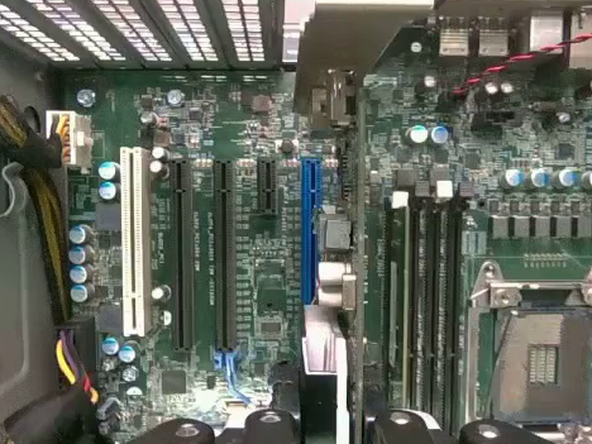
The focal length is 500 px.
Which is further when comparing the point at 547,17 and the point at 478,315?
the point at 478,315

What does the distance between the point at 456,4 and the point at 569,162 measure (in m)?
0.097

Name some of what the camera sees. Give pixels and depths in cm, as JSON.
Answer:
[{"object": "green motherboard", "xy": [247, 268], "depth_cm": 23.8}, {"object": "gpu", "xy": [323, 411], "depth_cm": 11.9}]

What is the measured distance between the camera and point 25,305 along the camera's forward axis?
8.19 inches

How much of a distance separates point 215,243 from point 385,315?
0.088m

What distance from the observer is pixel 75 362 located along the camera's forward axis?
7.96 inches

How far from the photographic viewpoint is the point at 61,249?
22.6 cm

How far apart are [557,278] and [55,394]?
230 mm

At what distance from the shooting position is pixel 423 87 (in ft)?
0.754

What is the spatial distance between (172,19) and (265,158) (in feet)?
0.262

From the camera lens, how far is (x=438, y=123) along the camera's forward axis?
23.9 cm

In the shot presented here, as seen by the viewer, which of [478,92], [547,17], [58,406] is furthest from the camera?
[478,92]

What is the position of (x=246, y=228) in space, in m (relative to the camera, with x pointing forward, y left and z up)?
(0.238, 0.024, -0.003)

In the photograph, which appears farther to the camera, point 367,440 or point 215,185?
point 215,185

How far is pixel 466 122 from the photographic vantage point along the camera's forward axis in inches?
9.41

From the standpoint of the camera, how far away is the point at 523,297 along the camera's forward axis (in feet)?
0.792

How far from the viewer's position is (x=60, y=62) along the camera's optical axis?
0.222m

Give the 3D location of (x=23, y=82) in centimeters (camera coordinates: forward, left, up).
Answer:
(20.9, 11.4, 5.8)
